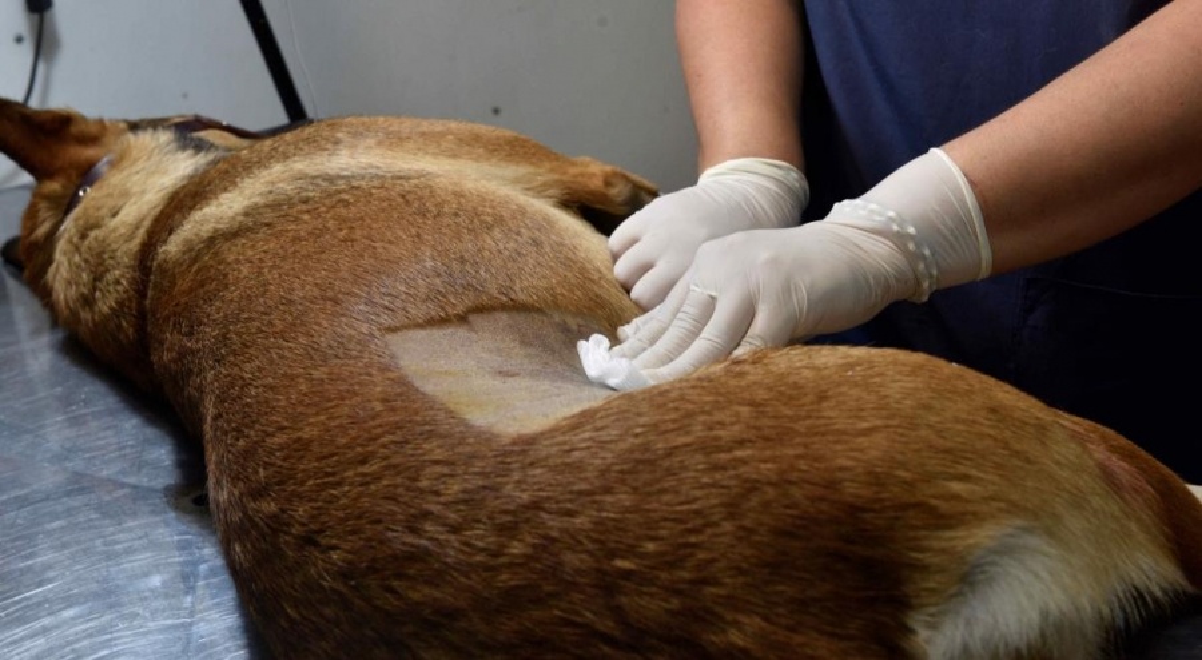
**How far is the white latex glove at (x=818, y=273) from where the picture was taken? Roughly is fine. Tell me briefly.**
903 millimetres.

